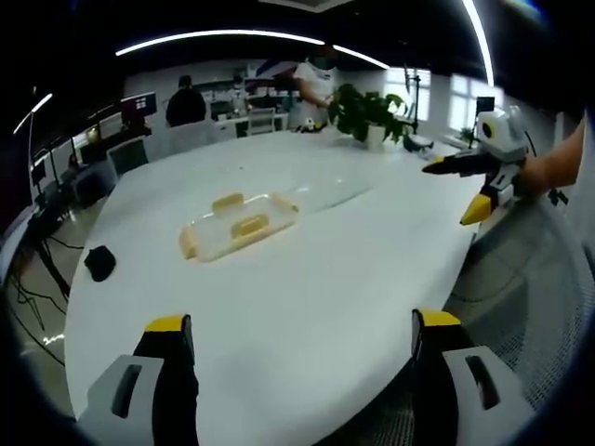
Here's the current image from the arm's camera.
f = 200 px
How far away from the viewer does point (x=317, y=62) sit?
about 1.30 metres
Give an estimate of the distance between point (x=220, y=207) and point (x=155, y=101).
about 3.08 metres
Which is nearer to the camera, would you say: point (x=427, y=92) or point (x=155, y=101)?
point (x=155, y=101)
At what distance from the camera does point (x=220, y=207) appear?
about 0.33 metres
